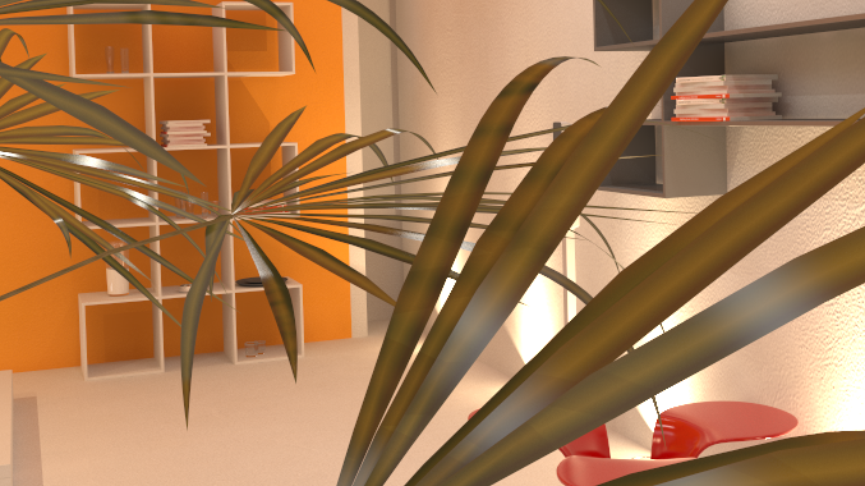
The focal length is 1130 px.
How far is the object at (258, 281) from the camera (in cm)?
646.2
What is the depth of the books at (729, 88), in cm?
369.0
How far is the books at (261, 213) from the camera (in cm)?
640.5
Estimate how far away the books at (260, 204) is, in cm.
639.5
